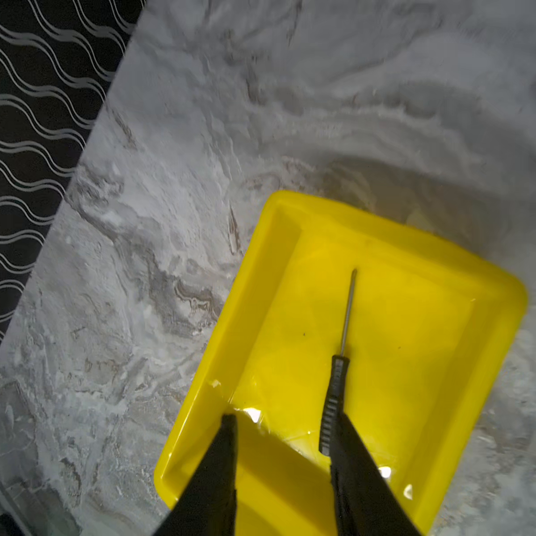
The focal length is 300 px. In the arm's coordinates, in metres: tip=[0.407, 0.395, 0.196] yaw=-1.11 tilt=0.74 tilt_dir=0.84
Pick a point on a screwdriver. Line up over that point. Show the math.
Screwdriver: at (334, 399)
Where the gripper would land: (357, 371)
Gap right in the picture ≈ -0.019 m
Gap up in the picture ≈ -0.021 m
Picture right, in the arm's axes = (cos(yaw), sin(yaw)) = (cos(-1.11), sin(-1.11)) = (0.445, -0.896)
Picture up, in the arm's axes = (-sin(yaw), cos(yaw)) = (0.896, 0.445)
Move = gap right × picture right + gap up × picture up = -0.019 × (0.445, -0.896) + (-0.021) × (0.896, 0.445) = (-0.027, 0.008) m
Goal = tip + move = (0.407, 0.395) + (-0.027, 0.008) = (0.380, 0.403) m
Distance to move = √((-0.027)² + 0.008²) = 0.028 m
Lined up before the move (within 0.02 m)? 0.028 ≥ 0.02, so no
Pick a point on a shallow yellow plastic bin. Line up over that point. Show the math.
Shallow yellow plastic bin: at (439, 307)
Where the gripper would land: (357, 371)
Gap right in the picture ≈ 0.070 m
Gap up in the picture ≈ 0.051 m
Picture right, in the arm's axes = (cos(yaw), sin(yaw)) = (cos(-1.11), sin(-1.11)) = (0.445, -0.896)
Picture up, in the arm's axes = (-sin(yaw), cos(yaw)) = (0.896, 0.445)
Move = gap right × picture right + gap up × picture up = 0.070 × (0.445, -0.896) + 0.051 × (0.896, 0.445) = (0.077, -0.040) m
Goal = tip + move = (0.407, 0.395) + (0.077, -0.040) = (0.484, 0.355) m
Distance to move = √(0.077² + (-0.040)²) = 0.087 m
Lined up before the move (within 0.02 m)? 0.087 ≥ 0.02, so no
